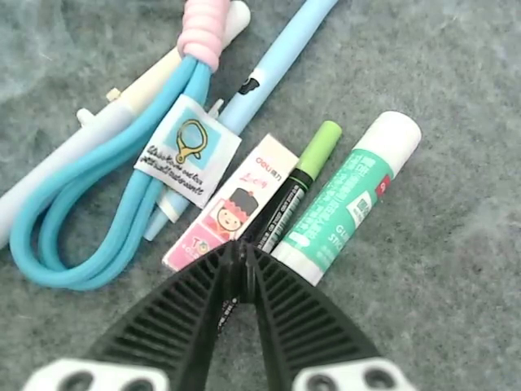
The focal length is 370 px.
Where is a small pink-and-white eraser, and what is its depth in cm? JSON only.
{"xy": [233, 212], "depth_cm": 12.7}
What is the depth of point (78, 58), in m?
0.142
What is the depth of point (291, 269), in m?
0.108
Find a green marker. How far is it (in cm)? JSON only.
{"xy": [298, 184], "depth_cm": 14.0}
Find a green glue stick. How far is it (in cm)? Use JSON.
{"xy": [346, 199], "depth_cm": 13.2}
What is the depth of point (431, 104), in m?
0.165
